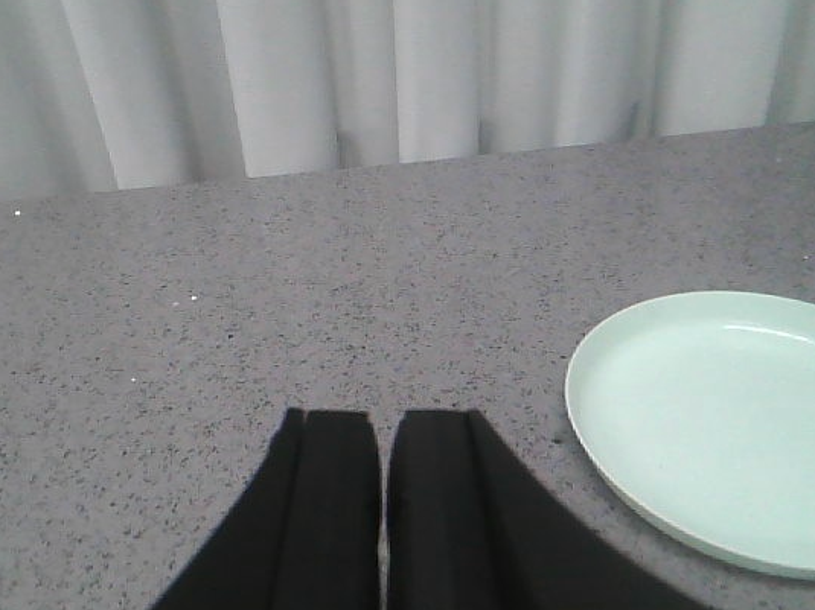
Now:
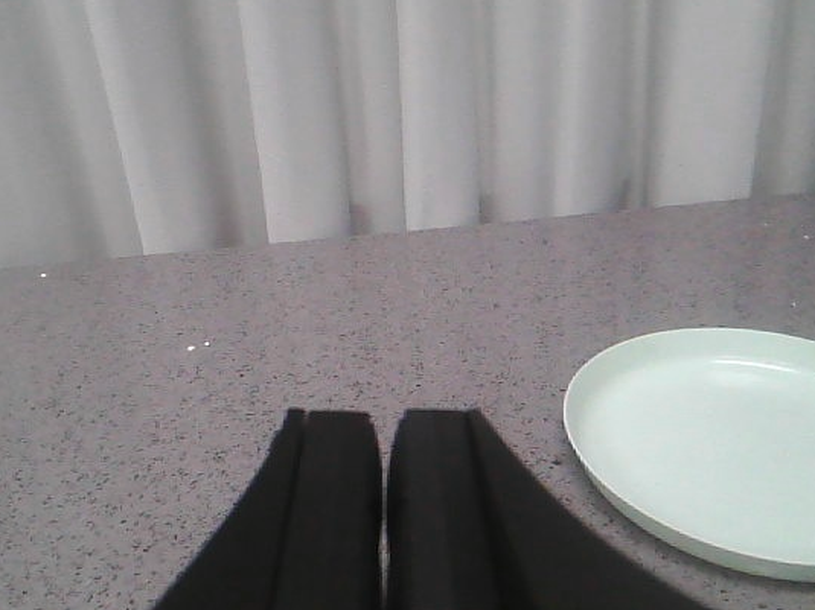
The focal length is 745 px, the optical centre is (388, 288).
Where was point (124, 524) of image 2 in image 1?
[113, 507]
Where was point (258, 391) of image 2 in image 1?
[247, 355]
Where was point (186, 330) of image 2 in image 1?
[170, 282]
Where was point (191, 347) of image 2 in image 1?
[176, 302]
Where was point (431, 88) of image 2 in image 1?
[428, 10]
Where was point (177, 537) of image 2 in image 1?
[168, 522]
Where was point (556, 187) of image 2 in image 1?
[560, 116]
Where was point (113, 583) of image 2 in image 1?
[105, 573]
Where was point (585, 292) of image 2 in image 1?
[588, 240]
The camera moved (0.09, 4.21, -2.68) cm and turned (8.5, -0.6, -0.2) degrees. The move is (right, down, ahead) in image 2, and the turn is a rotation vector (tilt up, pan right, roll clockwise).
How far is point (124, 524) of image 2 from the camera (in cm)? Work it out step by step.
Match in image 1: (113, 507)
Lens distortion: small
With the camera's turn undone = (113, 507) rotated by (-8.5, 0.6, 0.2) degrees = (105, 631)
Shift in y = 631 - 524 = 107 px
Pixels from centre = 631 - 288 = 343 px
Depth = (focal length * move down - pixels from centre * move ahead) / shift = (745 * 4.21 - 343 * (-2.68)) / 107 = (3136.45 - (-919.24)) / 107 = 4055.69 / 107 = 37.9 cm
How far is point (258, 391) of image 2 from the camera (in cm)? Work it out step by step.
Match in image 1: (247, 355)
Lens distortion: small
With the camera's turn undone = (247, 355) rotated by (-8.5, 0.6, 0.2) degrees = (251, 468)
Shift in y = 468 - 391 = 77 px
Pixels from centre = 468 - 288 = 180 px
Depth = (focal length * move down - pixels from centre * move ahead) / shift = (745 * 4.21 - 180 * (-2.68)) / 77 = (3136.45 - (-482.4)) / 77 = 3618.85 / 77 = 47.0 cm
